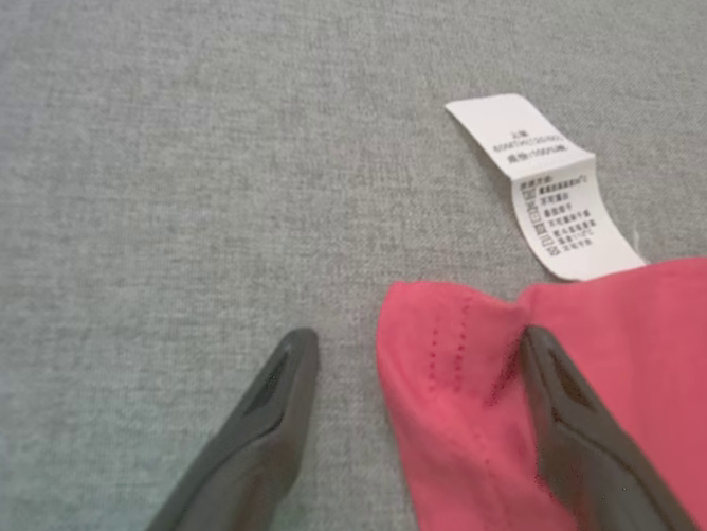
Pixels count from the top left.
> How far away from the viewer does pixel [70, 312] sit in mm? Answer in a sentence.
The camera is separated from pixel [70, 312] by 101 millimeters.
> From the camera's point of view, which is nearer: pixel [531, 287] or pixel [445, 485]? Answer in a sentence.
Depth-wise, of pixel [531, 287] and pixel [445, 485], the nearer is pixel [445, 485].
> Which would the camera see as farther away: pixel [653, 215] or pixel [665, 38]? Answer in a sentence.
Between pixel [653, 215] and pixel [665, 38], the more distant from the lens is pixel [665, 38].
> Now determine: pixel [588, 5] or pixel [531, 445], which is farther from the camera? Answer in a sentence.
Of the pair pixel [588, 5] and pixel [531, 445], the one farther out is pixel [588, 5].
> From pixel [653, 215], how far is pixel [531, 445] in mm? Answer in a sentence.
Between pixel [653, 215] and pixel [531, 445], the distance is 78 millimeters.
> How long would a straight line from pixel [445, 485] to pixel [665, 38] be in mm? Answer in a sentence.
In the real scene, pixel [445, 485] and pixel [665, 38] are separated by 177 millimeters, point to point.
